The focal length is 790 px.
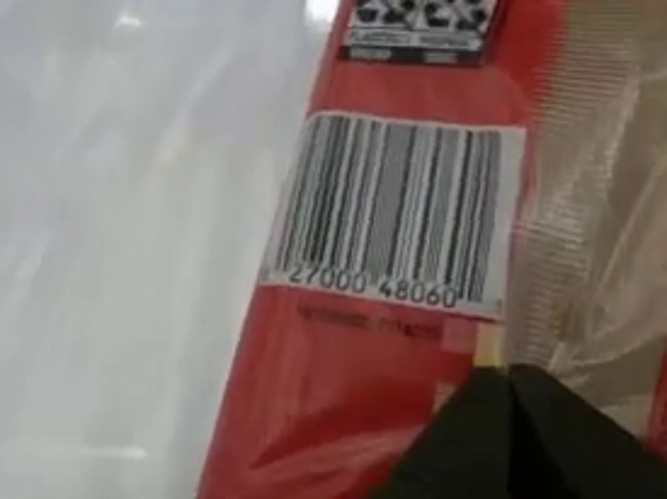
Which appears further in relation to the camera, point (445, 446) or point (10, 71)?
point (10, 71)

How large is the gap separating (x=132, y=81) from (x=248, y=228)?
0.122 ft

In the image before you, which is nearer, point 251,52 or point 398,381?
point 398,381

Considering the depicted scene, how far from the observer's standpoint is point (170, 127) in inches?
5.90

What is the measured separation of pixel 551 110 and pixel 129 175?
76 mm

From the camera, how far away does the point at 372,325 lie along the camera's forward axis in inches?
4.54

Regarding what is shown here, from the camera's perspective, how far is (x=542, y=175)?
12.1cm

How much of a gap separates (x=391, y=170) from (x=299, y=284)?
0.02 meters

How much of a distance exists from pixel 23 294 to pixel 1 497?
0.03 m

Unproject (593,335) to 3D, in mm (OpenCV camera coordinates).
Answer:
(39, 13, 112)

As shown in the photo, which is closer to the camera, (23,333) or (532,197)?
(532,197)

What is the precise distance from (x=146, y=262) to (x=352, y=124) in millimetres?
45

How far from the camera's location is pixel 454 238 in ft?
0.39

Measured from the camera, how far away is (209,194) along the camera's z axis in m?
0.14

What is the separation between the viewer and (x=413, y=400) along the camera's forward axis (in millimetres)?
111

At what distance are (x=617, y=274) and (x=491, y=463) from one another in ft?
0.17

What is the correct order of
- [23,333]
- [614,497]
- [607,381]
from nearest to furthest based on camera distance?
[614,497] < [607,381] < [23,333]

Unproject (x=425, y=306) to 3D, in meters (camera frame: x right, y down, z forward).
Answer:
(0.014, 0.008, 0.116)

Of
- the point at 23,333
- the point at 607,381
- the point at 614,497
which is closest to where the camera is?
the point at 614,497

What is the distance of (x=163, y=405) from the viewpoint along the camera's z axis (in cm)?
13.6

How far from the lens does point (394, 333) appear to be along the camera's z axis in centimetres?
11.5

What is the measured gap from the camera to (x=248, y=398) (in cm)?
11.5

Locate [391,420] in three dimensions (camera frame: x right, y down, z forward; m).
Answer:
(0.009, 0.024, 0.111)
